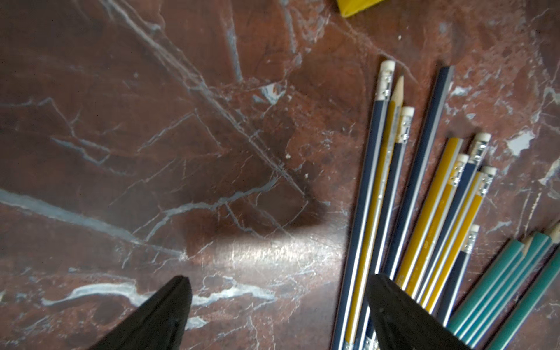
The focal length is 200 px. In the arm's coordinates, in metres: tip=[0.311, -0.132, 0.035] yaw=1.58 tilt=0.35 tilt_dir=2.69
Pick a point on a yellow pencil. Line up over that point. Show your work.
Yellow pencil: at (453, 145)
Going straight down, the gripper lands at: (272, 254)
Offset right in the picture ≈ 0.114 m
Offset up in the picture ≈ 0.063 m
Picture right, in the arm's axes = (cos(yaw), sin(yaw)) = (cos(1.58), sin(1.58)) = (-0.009, 1.000)
Picture up, in the arm's axes = (-sin(yaw), cos(yaw)) = (-1.000, -0.009)
Move = offset right × picture right + offset up × picture up = 0.114 × (-0.009, 1.000) + 0.063 × (-1.000, -0.009) = (-0.064, 0.113) m
New position = tip + move = (0.311, -0.132) + (-0.064, 0.113) = (0.247, -0.019) m
Length of the move = √((-0.064)² + 0.113²) = 0.130 m
Already lined up (within 0.02 m)? 0.130 ≥ 0.02, so no
